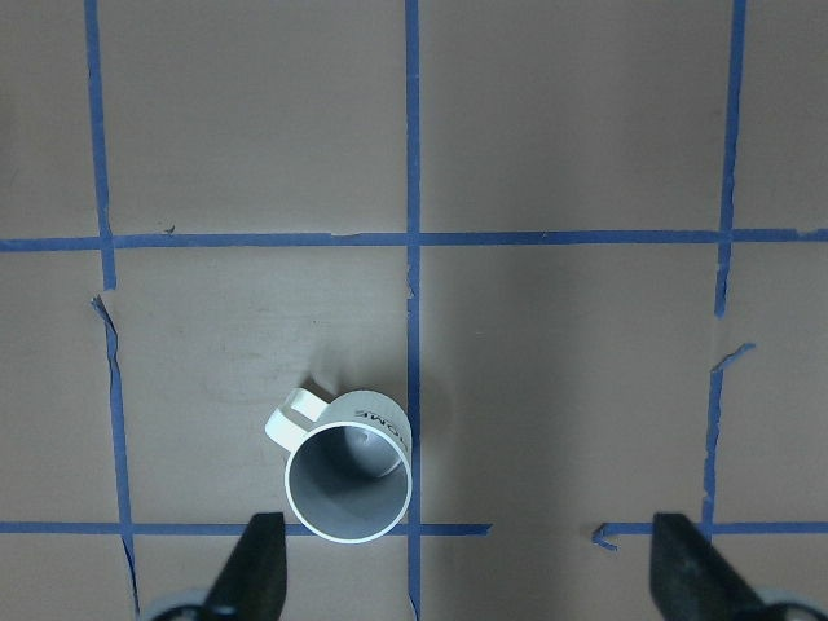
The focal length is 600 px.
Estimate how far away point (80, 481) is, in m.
0.494
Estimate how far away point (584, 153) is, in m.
0.452
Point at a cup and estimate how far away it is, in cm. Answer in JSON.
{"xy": [349, 443], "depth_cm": 48.4}
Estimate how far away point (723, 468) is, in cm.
48.4
